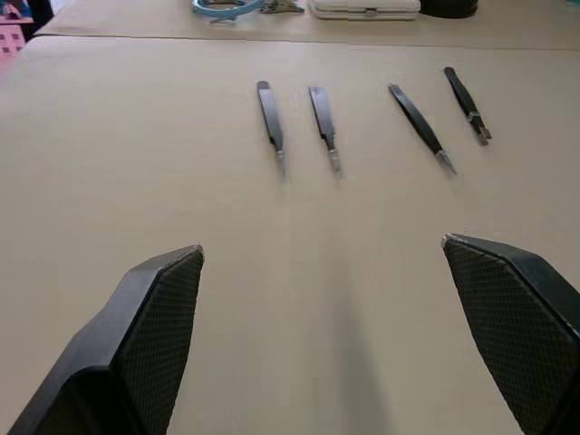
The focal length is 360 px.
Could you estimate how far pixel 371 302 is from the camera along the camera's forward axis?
0.174 meters

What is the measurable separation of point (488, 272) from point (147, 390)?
0.244 ft

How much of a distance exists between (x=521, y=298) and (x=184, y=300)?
72 millimetres

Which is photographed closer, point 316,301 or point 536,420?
point 536,420

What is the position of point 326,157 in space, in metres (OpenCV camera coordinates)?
(0.025, -0.041, 0.248)

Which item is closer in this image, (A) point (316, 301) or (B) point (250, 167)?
(A) point (316, 301)

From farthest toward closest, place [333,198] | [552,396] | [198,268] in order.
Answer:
[333,198] > [198,268] > [552,396]

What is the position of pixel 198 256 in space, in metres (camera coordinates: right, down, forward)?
(-0.025, 0.011, 0.097)

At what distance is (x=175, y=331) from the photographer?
7.7 cm

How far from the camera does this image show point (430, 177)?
0.241 metres

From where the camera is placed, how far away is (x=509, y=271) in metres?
0.072

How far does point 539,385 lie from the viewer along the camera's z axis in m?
0.063

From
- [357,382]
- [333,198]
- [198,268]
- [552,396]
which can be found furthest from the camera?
[333,198]

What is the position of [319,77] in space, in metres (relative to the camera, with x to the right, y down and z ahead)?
(0.027, -0.127, 0.323)

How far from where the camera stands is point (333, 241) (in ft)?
0.652

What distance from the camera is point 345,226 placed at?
0.207 metres

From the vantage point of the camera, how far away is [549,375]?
61 millimetres

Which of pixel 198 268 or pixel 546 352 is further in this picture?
pixel 198 268

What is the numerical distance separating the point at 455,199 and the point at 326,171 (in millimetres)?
85

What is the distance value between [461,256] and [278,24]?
0.394m

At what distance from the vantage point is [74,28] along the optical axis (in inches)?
15.04

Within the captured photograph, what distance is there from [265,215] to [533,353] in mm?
159

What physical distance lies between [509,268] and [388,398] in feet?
0.319
